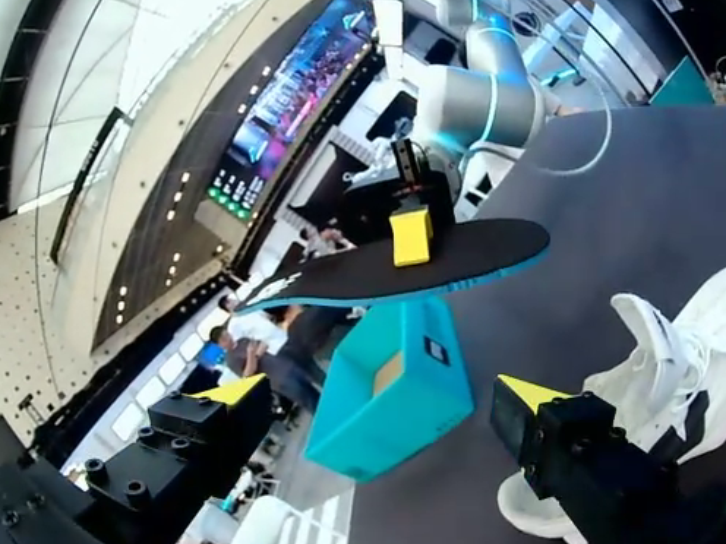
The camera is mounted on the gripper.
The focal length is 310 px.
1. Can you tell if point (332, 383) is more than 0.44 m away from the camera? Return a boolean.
true
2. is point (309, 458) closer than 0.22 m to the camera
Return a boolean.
false
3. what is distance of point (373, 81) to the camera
5.83 m
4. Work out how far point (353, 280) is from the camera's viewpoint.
0.20 m
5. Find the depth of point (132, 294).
5.63 m
